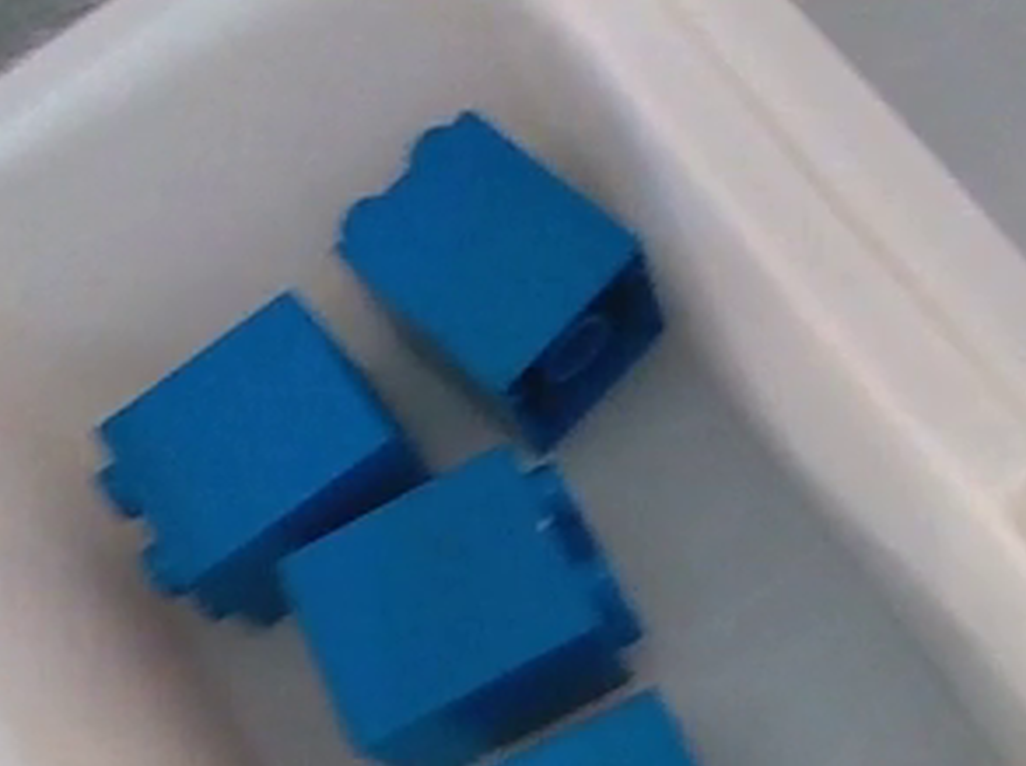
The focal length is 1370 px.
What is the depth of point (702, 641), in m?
0.217
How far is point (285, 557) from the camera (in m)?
0.200
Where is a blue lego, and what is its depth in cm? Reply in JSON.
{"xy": [509, 274], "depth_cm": 20.5}
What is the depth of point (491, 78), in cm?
20.5
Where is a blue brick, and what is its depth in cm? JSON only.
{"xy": [267, 438], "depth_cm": 20.8}
